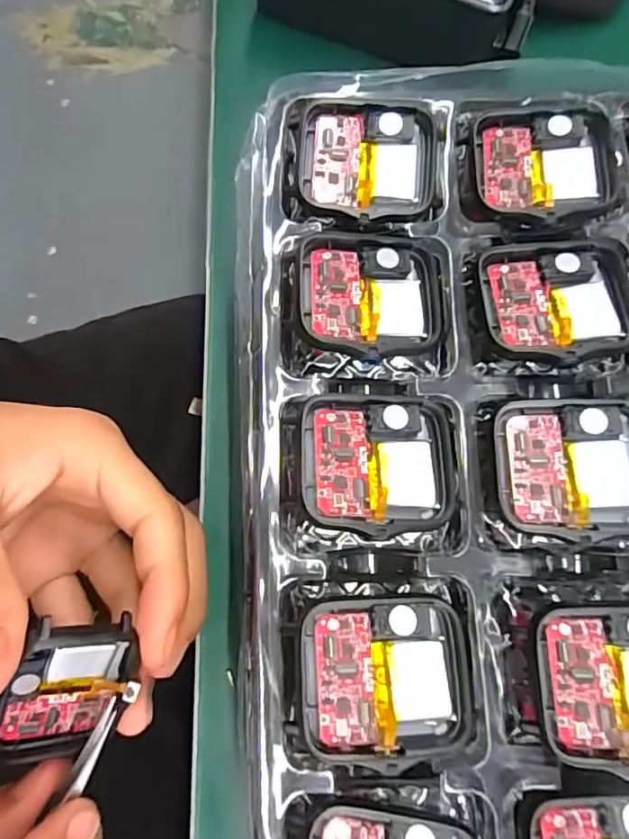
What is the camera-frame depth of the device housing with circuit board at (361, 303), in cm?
16.6
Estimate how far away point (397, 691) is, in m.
0.136
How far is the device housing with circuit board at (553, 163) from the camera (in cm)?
17.4
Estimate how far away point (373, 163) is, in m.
0.170
